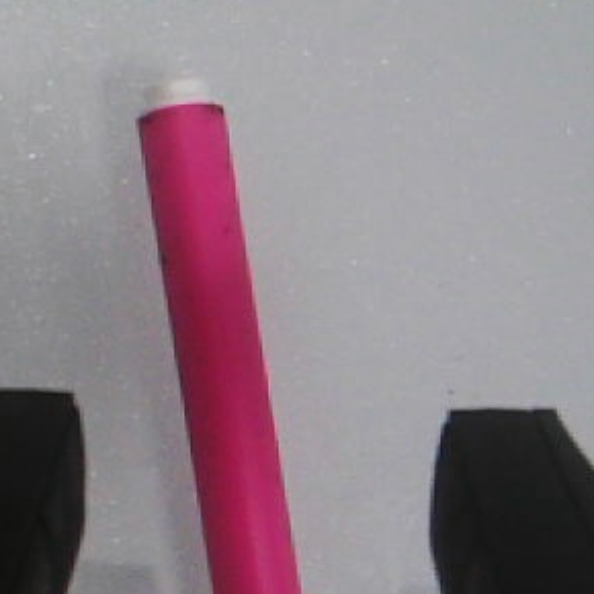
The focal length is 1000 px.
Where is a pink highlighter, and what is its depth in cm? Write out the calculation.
Location: (185, 132)
Endpoints: (189, 436), (274, 424)
Apparent size = √((274 - 189)² + (436 - 424)²) = 86 px
Real size ≈ 1.5 cm
Depth = focal length · real size / apparent size = 1000 · 1.5 / 86 = 17.4 cm
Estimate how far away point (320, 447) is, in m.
0.187
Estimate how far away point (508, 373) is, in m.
0.194
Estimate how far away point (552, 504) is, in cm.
9.5
